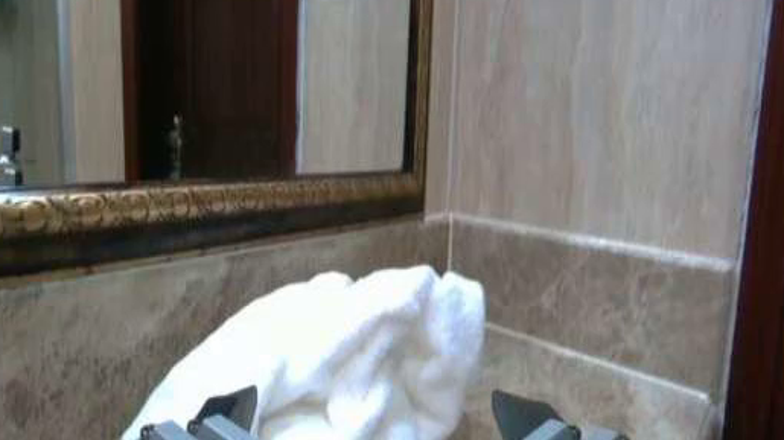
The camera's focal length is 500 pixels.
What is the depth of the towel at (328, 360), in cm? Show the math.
Physical size ≈ 23.6 cm
Edges: (181, 359), (478, 363)
Size in the image = sqrt((478 - 181)^2 + (363 - 359)^2) = 297 px
Depth = focal length * physical size / size in the image = 500 * 23.6 / 297 = 39.7 cm
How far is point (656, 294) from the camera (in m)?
0.595
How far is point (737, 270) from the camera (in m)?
0.547
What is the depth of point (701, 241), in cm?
57.5
